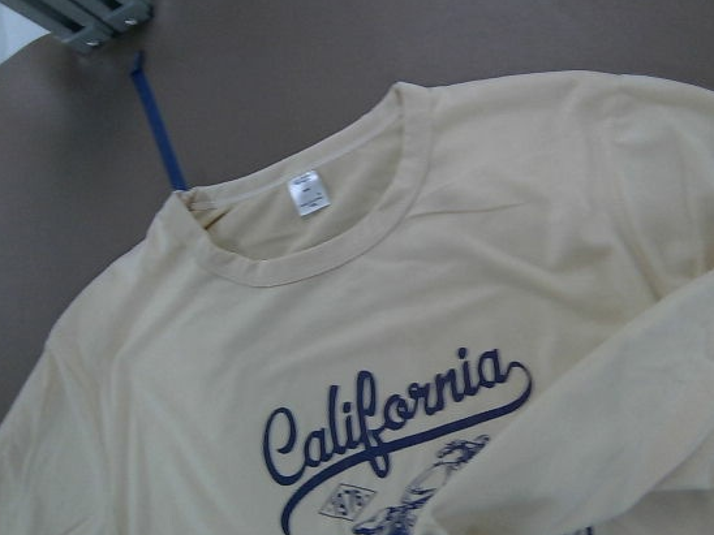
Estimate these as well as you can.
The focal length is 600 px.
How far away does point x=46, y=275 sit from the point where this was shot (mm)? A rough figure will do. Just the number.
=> 443
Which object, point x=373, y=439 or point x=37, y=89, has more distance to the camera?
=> point x=37, y=89
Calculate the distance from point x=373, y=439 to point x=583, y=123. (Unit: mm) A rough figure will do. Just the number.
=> 228
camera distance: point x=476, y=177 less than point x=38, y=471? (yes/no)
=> Yes
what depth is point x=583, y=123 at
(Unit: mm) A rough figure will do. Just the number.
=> 354
